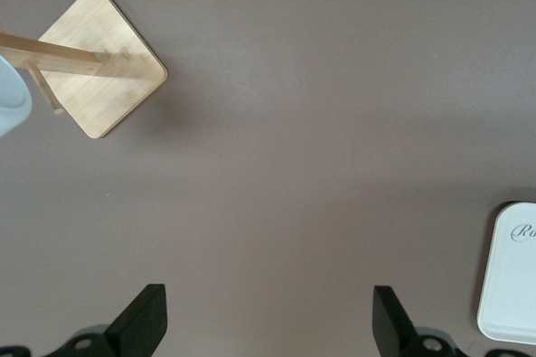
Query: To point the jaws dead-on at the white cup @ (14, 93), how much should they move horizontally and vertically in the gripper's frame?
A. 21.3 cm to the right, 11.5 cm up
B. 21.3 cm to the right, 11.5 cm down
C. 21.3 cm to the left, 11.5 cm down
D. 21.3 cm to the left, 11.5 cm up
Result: D. 21.3 cm to the left, 11.5 cm up
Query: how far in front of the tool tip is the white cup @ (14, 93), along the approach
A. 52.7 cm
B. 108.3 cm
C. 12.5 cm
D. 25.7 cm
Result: C. 12.5 cm
